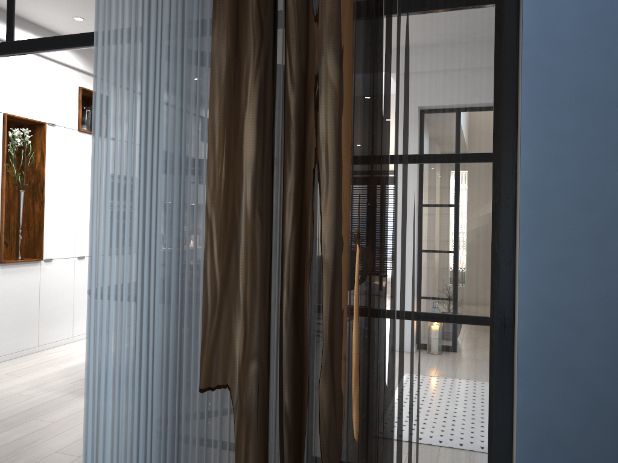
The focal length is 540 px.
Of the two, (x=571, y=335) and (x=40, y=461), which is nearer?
(x=571, y=335)

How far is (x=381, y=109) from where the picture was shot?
1541mm

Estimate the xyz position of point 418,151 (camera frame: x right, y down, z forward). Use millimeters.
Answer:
(358, -216, 1750)

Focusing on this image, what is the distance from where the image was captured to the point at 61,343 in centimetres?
586

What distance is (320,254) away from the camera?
1560mm

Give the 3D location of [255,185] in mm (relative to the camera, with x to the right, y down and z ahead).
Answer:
(-154, -91, 1543)

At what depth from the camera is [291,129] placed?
1566 millimetres

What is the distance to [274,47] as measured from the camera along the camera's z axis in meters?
1.53

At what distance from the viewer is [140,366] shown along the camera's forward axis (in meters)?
1.77

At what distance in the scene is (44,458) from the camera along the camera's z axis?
3.10 m

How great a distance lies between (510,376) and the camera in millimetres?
1640

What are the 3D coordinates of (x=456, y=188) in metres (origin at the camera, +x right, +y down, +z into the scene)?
(0.47, -0.09, 1.71)

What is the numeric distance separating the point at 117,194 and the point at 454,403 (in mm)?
1301

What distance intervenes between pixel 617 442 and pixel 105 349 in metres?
1.67

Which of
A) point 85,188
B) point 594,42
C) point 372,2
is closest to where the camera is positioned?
point 372,2

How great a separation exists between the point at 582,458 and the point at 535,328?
424 millimetres

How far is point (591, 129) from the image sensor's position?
170 cm

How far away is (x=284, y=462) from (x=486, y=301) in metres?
0.78

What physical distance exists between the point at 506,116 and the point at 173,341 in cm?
127

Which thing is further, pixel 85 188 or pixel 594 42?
pixel 85 188

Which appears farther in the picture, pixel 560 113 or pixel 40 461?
pixel 40 461

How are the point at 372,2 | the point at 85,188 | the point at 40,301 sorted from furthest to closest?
the point at 85,188
the point at 40,301
the point at 372,2

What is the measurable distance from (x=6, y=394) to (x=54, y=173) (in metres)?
2.43
